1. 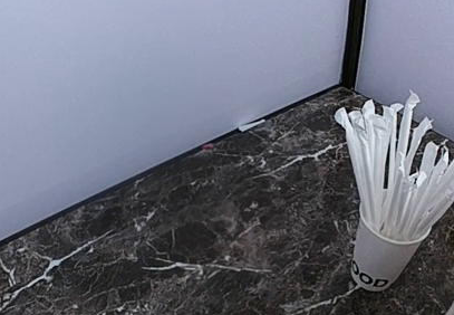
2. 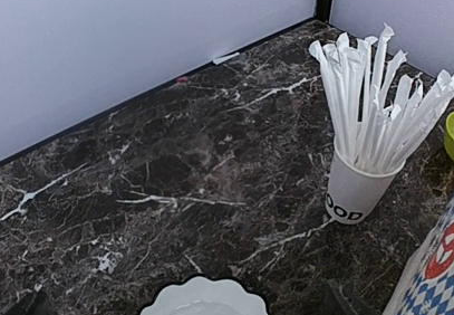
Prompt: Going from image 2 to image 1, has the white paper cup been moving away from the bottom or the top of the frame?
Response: the top

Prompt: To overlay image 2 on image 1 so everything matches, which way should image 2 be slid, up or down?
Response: down

